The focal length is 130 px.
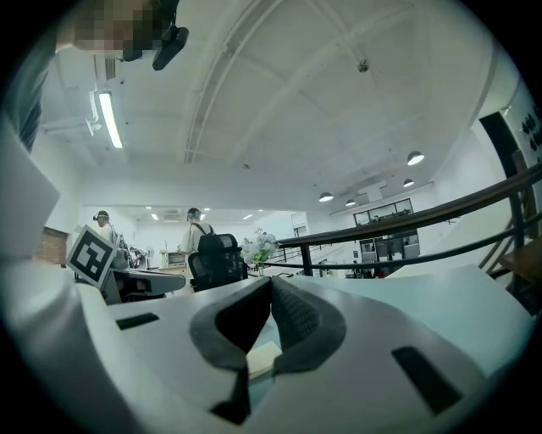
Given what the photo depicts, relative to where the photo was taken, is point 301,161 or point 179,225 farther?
point 179,225

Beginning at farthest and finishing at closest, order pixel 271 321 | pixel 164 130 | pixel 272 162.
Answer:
pixel 272 162, pixel 164 130, pixel 271 321

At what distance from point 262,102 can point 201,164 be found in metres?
2.24

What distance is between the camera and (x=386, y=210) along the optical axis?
4680 millimetres

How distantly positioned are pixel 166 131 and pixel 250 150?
205.0 centimetres

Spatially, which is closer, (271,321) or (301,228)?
(271,321)

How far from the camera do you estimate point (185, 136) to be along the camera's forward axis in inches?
84.22

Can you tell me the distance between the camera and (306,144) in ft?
10.46

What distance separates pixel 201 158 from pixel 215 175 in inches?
23.13

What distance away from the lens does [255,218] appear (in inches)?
222.83

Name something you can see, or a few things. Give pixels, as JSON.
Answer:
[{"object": "case", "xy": [263, 360]}]

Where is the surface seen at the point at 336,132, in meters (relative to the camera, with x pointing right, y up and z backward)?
(1.698, 2.137, -2.788)

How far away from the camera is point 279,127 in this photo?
2616 millimetres

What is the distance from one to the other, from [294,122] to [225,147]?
176.0cm

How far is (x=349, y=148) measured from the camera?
331.1 cm

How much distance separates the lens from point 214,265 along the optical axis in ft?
3.15

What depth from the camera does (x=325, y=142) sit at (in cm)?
314.1

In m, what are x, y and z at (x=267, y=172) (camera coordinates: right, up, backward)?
(-0.147, 1.430, -4.214)
